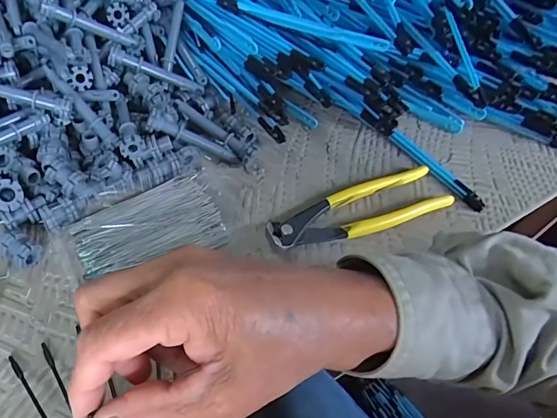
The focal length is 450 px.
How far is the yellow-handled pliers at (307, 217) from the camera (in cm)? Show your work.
Edges: (284, 248), (447, 194)
Physical span parallel to the image plane ≈ 15.1 cm
Span in pixels = sqrt((447 - 284)^2 + (248 - 194)^2) = 172 px
Depth = focal length * physical span / span in pixels = 450 * 15.1 / 172 = 39.5 cm
